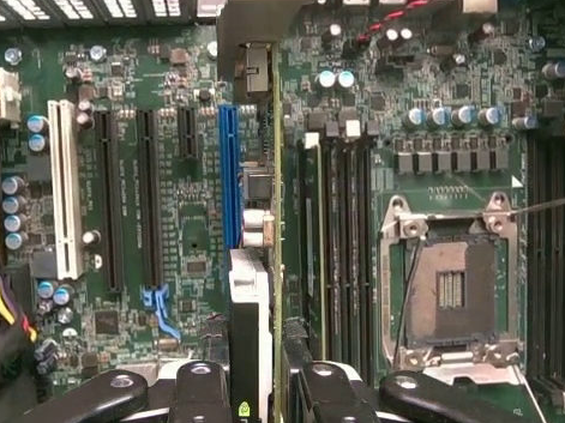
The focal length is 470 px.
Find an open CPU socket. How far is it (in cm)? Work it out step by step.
Position in the image: (448, 289)
Opposite edges: (381, 289), (518, 287)
Apparent span = √((518 − 381)² + (289 − 287)²) = 137 px
Actual span ≈ 7.7 cm
Depth = focal length × actual span ÷ apparent span = 470 × 7.7 ÷ 137 = 26.4 cm
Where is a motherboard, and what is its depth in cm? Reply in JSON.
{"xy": [176, 79], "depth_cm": 23.9}
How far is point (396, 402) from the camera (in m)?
0.10
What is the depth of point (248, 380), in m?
0.12
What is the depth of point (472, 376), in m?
0.24
